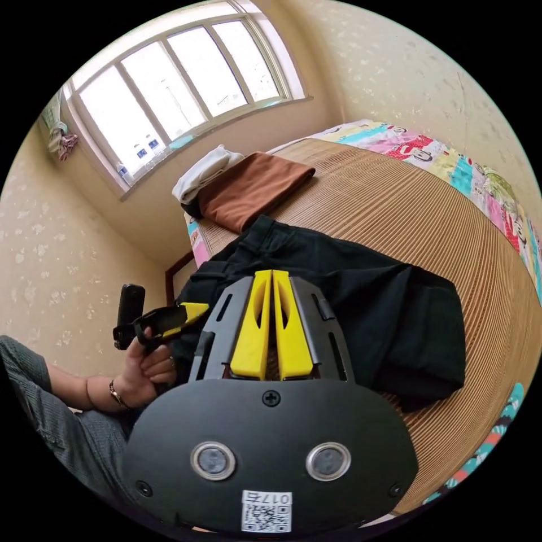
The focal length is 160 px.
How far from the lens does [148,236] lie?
56.47 inches

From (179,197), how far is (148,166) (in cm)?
115.5

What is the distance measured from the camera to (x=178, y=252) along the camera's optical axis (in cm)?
174.1

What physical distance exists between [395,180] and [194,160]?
1649 millimetres

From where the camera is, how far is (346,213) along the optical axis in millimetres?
444

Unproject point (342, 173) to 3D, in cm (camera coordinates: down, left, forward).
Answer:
(-46.1, -31.0, 57.0)

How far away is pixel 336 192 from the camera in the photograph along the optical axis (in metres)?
0.508

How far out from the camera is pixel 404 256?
0.316 meters

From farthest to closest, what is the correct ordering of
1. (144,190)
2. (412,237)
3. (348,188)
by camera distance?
(144,190)
(348,188)
(412,237)

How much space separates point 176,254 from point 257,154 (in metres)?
1.594

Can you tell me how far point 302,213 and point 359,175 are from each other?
0.351 meters

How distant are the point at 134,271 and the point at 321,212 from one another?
5.720 ft

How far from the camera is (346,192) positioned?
19.49 inches

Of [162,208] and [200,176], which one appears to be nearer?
[200,176]

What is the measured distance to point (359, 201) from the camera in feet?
1.490

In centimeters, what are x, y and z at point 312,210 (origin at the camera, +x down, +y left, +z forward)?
(-22.5, -13.5, 49.3)

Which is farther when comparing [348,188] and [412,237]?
[348,188]

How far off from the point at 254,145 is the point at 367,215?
5.190 ft

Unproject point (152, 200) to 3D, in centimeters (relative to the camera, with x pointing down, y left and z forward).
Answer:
(-79.3, 122.4, 123.6)

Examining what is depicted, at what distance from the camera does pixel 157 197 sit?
1244 mm

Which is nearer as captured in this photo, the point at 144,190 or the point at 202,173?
the point at 202,173

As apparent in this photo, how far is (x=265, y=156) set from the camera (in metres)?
0.652

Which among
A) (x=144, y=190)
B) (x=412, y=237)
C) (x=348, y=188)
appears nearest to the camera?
(x=412, y=237)
